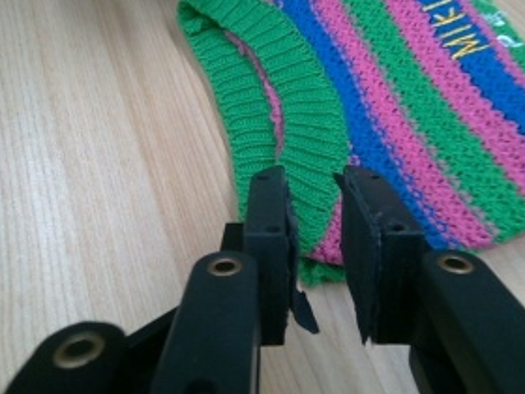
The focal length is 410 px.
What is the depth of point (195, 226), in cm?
13.9
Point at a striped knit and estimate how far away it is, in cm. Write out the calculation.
Position in the image: (374, 70)
Edge pixels: (230, 140), (524, 45)
Apparent size = √((524 - 230)² + (140 - 45)²) = 309 px
Actual size ≈ 12.0 cm
Depth = focal length × actual size / apparent size = 410 × 12.0 / 309 = 15.9 cm
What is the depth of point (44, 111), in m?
0.15
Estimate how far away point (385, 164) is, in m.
0.14
